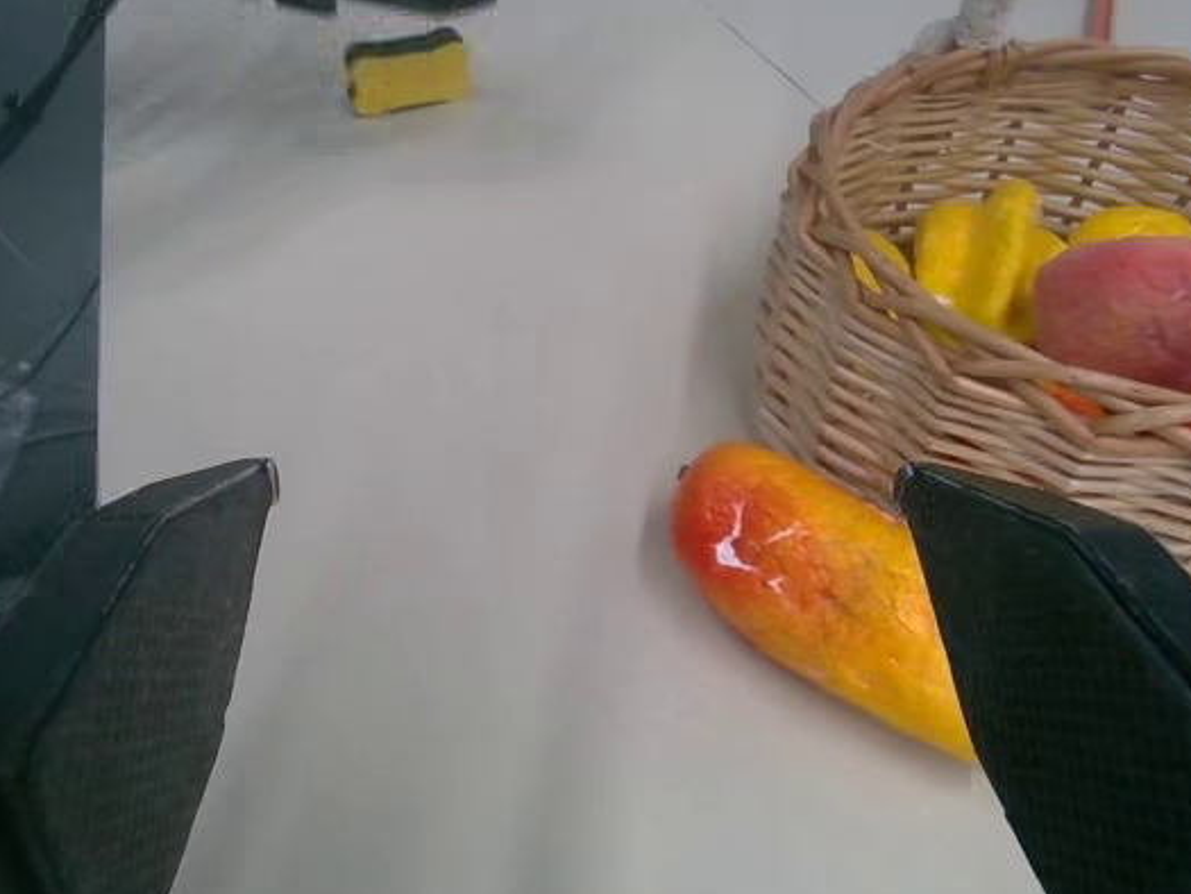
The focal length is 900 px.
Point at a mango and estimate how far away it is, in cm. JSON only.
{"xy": [815, 575], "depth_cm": 24.0}
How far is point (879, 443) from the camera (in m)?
0.264
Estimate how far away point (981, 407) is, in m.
0.228
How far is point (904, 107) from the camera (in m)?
0.335
